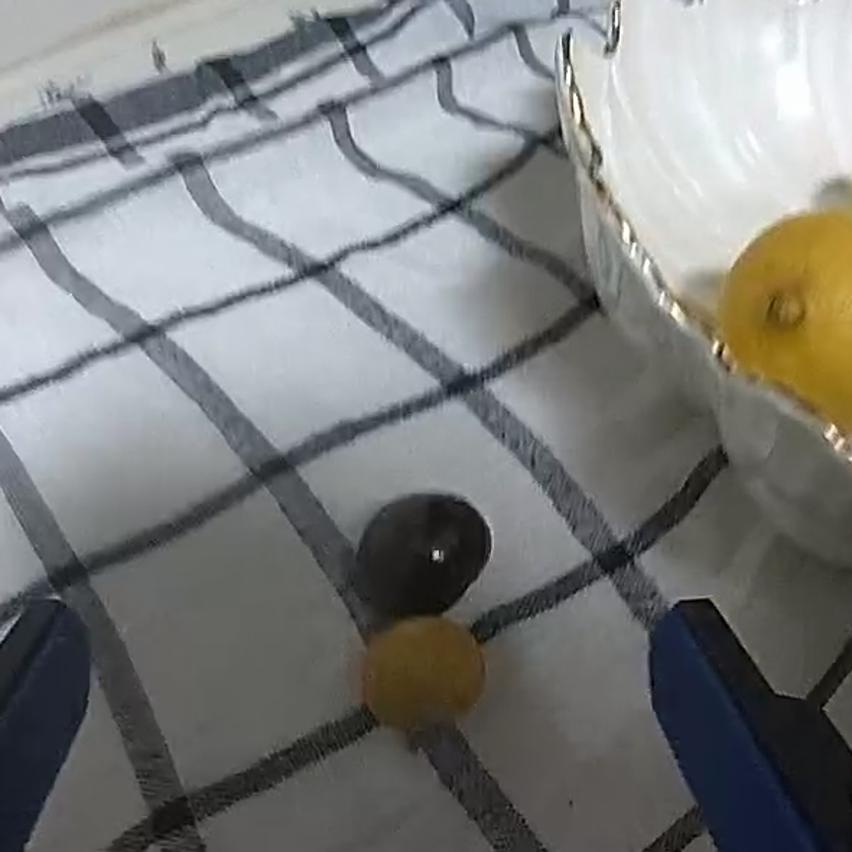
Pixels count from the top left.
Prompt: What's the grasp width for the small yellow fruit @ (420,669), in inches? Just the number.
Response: 0.9

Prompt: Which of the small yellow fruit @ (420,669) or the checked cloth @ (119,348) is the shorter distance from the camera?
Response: small yellow fruit

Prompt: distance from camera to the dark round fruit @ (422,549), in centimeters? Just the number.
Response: 17.2

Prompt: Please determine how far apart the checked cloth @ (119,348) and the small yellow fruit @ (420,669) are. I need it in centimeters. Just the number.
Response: 12.8

